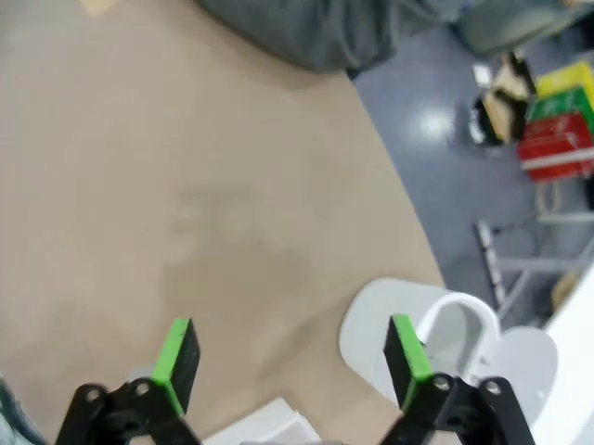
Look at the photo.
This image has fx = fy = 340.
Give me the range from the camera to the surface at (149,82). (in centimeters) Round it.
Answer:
34 cm
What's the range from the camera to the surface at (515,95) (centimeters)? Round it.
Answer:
162 cm
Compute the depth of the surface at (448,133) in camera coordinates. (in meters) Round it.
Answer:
1.57 m
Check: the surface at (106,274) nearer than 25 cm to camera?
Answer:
No
